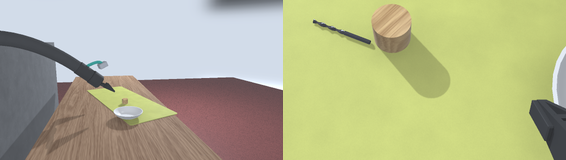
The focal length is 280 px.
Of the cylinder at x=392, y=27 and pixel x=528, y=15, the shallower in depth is the cylinder at x=392, y=27.
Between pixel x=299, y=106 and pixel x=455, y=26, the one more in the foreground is pixel x=299, y=106.
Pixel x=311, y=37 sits 0.221 m from the camera.
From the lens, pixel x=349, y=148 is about 0.192 m away.
